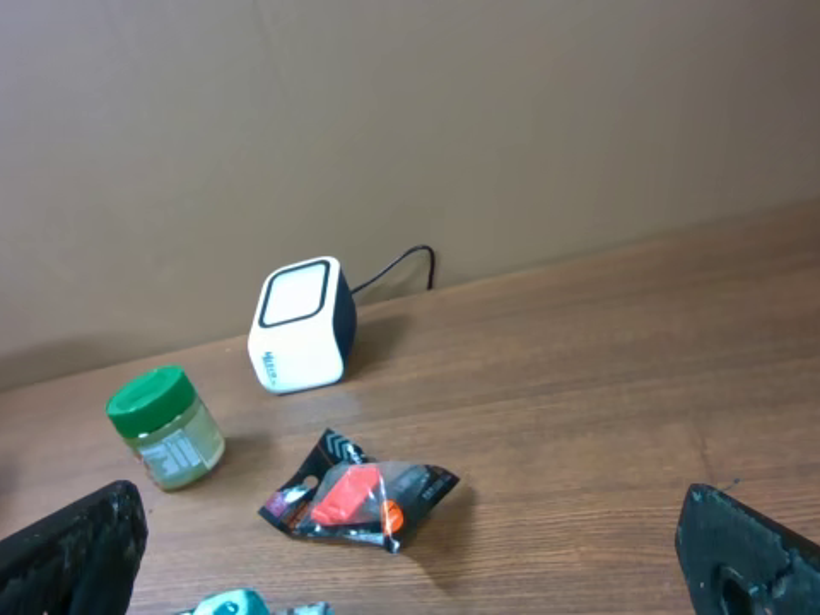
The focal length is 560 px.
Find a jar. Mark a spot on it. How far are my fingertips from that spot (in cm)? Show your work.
Where the fingertips would meet: at (410, 509), depth ≈ 9.5 cm
Jar: at (164, 424), depth ≈ 42.9 cm
Forward = object depth - fingertip depth = 42.9 - 9.5 = 33.4 cm
Right of the fingertips ≈ -19.1 cm
Down from the fingertips ≈ 5.7 cm
Straight-line distance = √(forward² + right² + down²) = √(33.4² + (-19.1)² + 5.7²) = 38.9 cm
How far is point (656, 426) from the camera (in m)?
0.351
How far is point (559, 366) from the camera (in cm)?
43.9
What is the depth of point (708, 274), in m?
0.490
